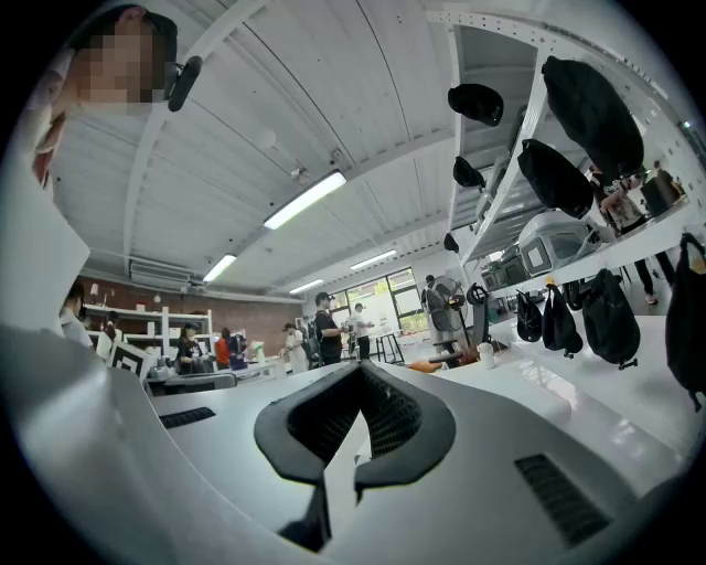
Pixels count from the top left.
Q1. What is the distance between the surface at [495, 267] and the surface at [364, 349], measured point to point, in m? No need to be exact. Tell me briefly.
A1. Approximately 3.2 m.

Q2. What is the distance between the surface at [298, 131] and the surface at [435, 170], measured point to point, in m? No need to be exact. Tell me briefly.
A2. Approximately 1.9 m.

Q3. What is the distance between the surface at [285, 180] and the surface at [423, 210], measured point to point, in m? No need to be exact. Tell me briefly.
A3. Approximately 2.5 m.

